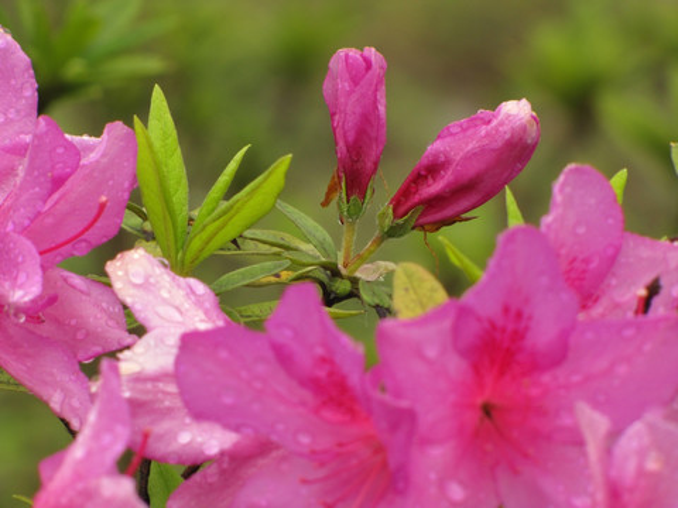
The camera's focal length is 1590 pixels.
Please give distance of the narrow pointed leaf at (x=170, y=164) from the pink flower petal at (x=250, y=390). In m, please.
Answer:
0.09 m
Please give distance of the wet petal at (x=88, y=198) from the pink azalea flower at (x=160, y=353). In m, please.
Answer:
0.05 m
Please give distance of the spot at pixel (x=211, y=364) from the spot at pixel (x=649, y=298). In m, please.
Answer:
0.08 m
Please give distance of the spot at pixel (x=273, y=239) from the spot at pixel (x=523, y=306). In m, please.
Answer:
0.10 m
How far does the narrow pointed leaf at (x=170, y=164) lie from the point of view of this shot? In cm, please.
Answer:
34 cm
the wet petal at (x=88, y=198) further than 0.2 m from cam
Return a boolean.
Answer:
true
